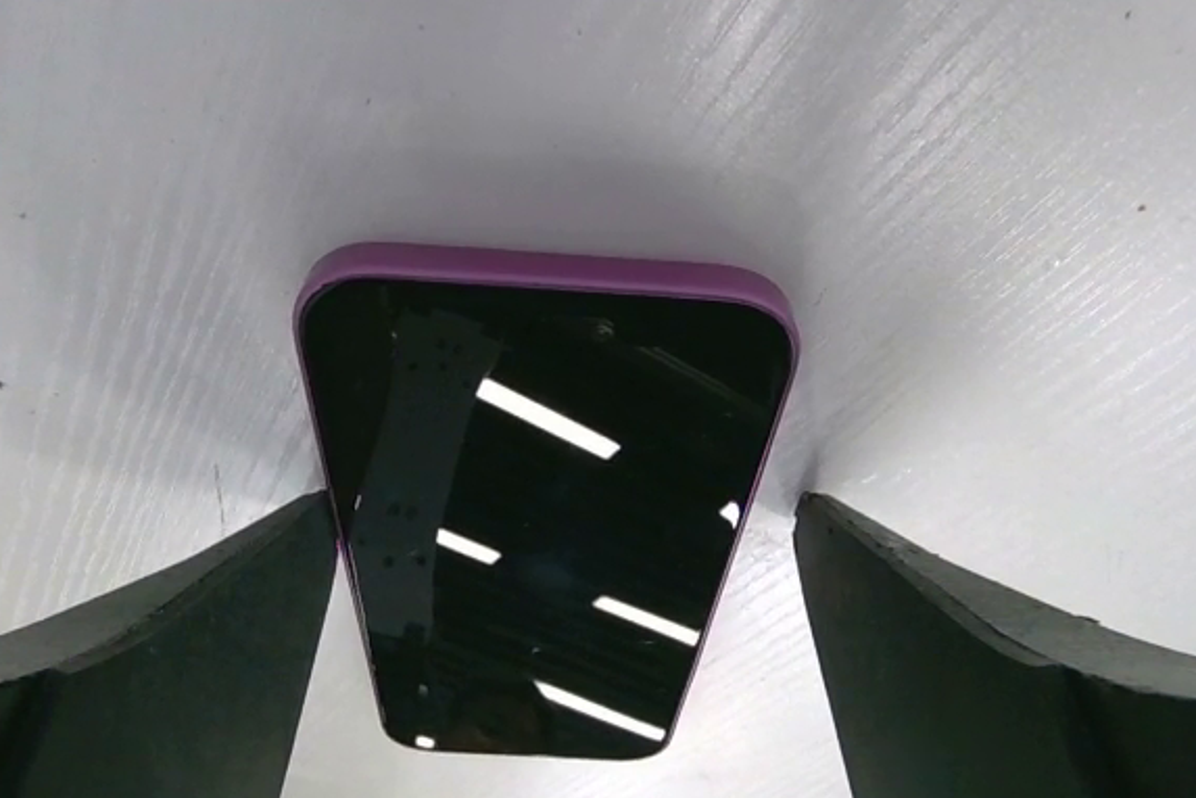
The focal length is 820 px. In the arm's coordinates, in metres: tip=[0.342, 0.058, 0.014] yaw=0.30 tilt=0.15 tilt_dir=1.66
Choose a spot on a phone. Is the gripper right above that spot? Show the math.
Phone: at (543, 425)
Spot straight below the gripper: (565, 510)
Error right in the picture ≈ -0.003 m
Error up in the picture ≈ 0.028 m
Picture right, in the arm's axes = (cos(yaw), sin(yaw)) = (cos(0.30), sin(0.30)) = (0.955, 0.296)
Picture up, in the arm's axes = (-sin(yaw), cos(yaw)) = (-0.296, 0.955)
Move = error right · picture right + error up · picture up = -0.003 · (0.955, 0.296) + 0.028 · (-0.296, 0.955) = (-0.011, 0.026) m
Target = tip + move = (0.342, 0.058) + (-0.011, 0.026) = (0.331, 0.084) m
Distance to move = √((-0.011)² + 0.026²) = 0.028 m
Lined up (within 0.02 m)? 0.028 ≥ 0.02, so no
